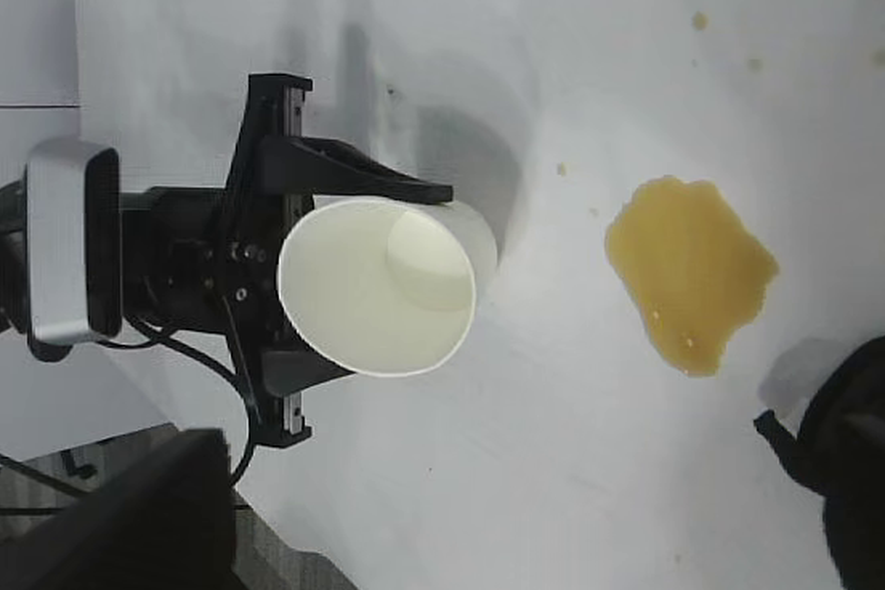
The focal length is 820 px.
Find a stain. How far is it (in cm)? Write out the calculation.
Location: (696, 274)
Edge pixels: (631, 200), (736, 329)
Apparent size = sqrt((736 - 631)**2 + (329 - 200)**2) = 166 px
True size ~ 6.3 cm
Depth = focal length * true size / apparent size = 820 * 6.3 / 166 = 31.1 cm
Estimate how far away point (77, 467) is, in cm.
303.5
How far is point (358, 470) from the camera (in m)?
0.48
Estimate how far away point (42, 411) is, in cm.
86.1
